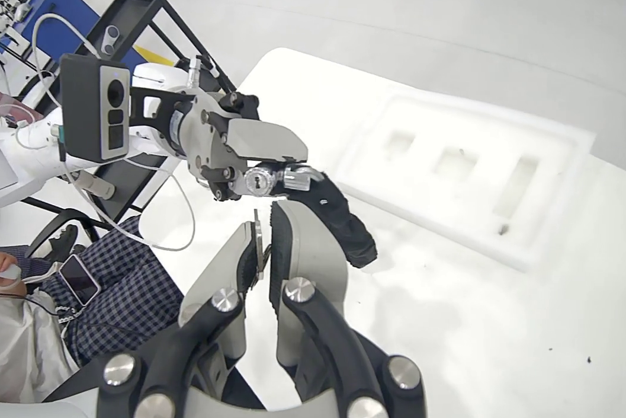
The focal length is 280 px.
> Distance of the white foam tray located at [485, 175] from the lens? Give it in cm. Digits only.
39.5
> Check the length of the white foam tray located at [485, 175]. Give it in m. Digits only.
0.313
